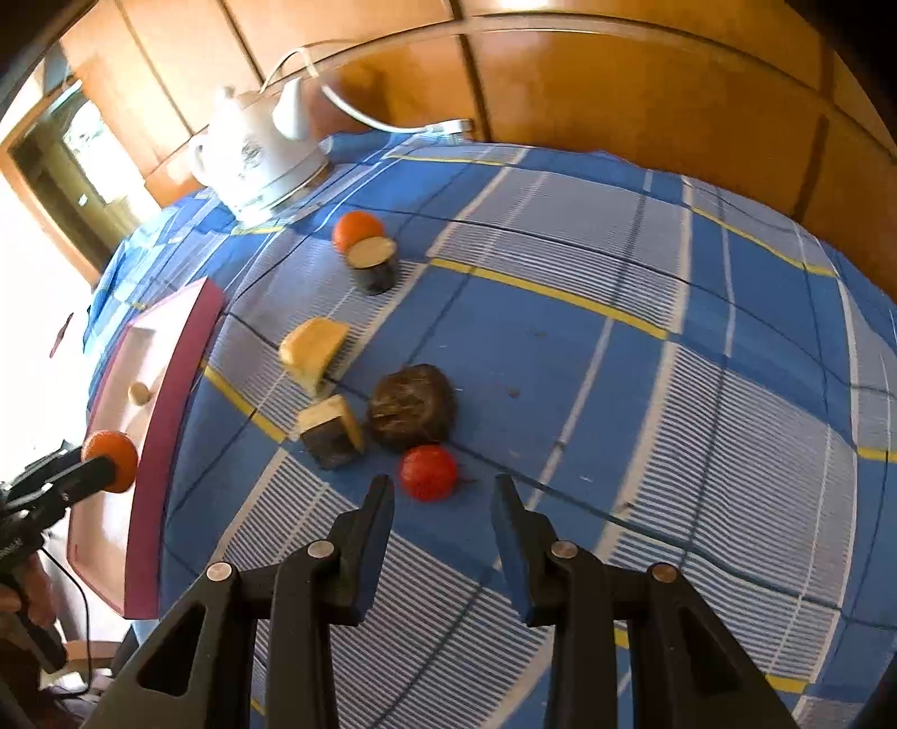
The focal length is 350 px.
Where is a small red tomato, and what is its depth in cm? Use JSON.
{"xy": [428, 471], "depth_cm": 14.3}
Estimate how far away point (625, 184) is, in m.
0.233
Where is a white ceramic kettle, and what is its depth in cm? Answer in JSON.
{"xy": [257, 153], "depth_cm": 27.9}
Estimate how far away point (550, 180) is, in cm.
25.5
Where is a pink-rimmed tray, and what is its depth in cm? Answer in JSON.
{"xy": [154, 355], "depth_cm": 27.8}
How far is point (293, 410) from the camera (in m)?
0.197
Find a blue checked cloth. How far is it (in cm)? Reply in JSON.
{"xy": [677, 370], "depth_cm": 15.4}
